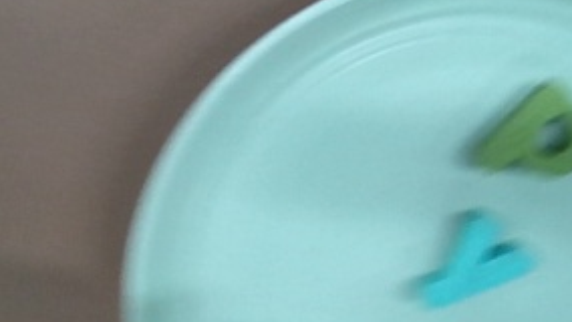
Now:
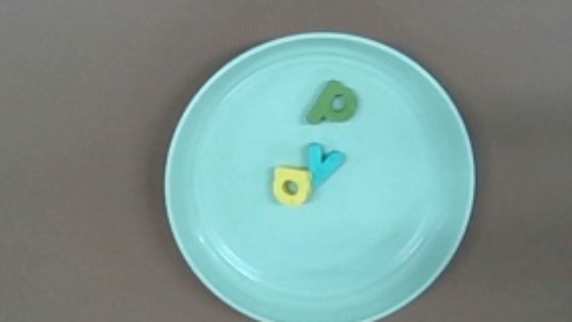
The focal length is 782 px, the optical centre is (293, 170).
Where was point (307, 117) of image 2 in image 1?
[474, 154]
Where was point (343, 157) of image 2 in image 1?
[533, 256]
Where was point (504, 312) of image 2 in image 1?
out of view
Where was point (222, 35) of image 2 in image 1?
out of view
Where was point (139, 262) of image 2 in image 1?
out of view
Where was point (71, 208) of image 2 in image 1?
out of view
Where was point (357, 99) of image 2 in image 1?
out of view
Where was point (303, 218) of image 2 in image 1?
out of view
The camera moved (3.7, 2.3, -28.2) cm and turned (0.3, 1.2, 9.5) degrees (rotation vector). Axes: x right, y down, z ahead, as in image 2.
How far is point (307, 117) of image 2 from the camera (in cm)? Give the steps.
In image 1: (474, 154)
Lens distortion: small
Corrected for the turn = (474, 154) rotated by (-0.3, -1.2, -9.5) degrees = (452, 130)
Shift in x = 452 - 307 = 145 px
Pixels from centre = 452 - 293 = 159 px
Depth = (focal length × move right - pixels from centre × move ahead) / shift = (782 × 3.7 - 159 × (-28.2)) / 145 = (2893.4 - (-4483.8)) / 145 = 7377.2 / 145 = 50.9 cm
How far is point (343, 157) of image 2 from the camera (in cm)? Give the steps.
In image 1: (533, 256)
Lens distortion: small
Corrected for the turn = (533, 256) rotated by (-0.3, -1.2, -9.5) degrees = (527, 220)
Shift in x = 527 - 343 = 184 px
Pixels from centre = 527 - 293 = 234 px
Depth = (focal length × move right - pixels from centre × move ahead) / shift = (782 × 3.7 - 234 × (-28.2)) / 184 = (2893.4 - (-6598.8)) / 184 = 9492.2 / 184 = 51.6 cm
